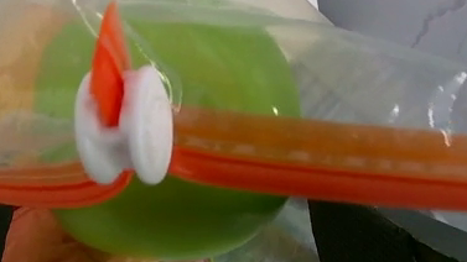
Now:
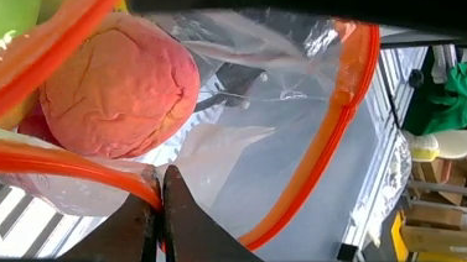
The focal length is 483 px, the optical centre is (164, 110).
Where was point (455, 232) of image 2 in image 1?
out of view
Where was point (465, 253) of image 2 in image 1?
out of view
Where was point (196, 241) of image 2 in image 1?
on the gripper
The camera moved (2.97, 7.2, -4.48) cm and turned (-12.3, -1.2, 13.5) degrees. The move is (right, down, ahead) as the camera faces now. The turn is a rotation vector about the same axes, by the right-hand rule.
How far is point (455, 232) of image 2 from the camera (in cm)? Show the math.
Same point in image 1: out of view, so can't triangulate
Depth by eye ≈ 378.6 cm
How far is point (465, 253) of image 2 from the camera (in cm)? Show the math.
Same point in image 1: out of view, so can't triangulate
Depth by eye ≈ 381.2 cm
